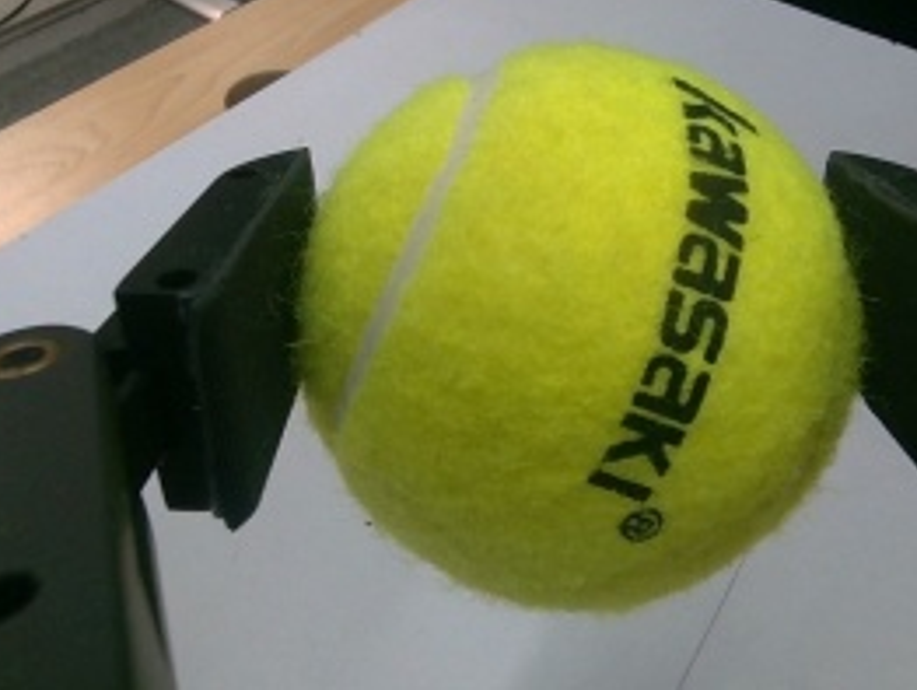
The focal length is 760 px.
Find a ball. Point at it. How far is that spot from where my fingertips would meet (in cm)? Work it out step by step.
Where the fingertips would meet: at (550, 236), depth ≈ 10.8 cm
Ball: at (572, 323), depth ≈ 7.5 cm
Forward = object depth - fingertip depth = 7.5 - 10.8 = -3.3 cm
Right of the fingertips ≈ 0.1 cm
Down from the fingertips ≈ 1.0 cm
Total distance = √(forward² + right² + down²) = √((-3.3)² + 0.1² + 1.0²) = 3.4 cm
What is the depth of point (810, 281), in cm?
8.3
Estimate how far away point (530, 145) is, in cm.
7.9
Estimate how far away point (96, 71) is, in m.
1.491
